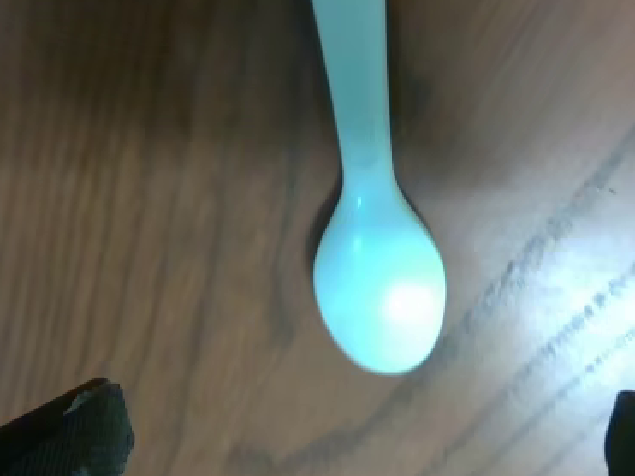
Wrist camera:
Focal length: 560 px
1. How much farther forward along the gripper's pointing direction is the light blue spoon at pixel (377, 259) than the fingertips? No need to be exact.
About 5cm
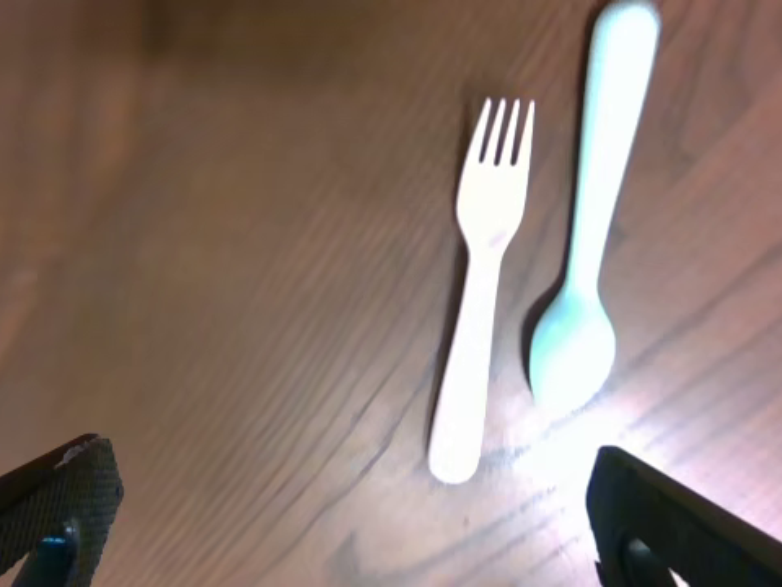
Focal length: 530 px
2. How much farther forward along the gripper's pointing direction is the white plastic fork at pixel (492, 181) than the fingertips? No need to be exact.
About 13cm
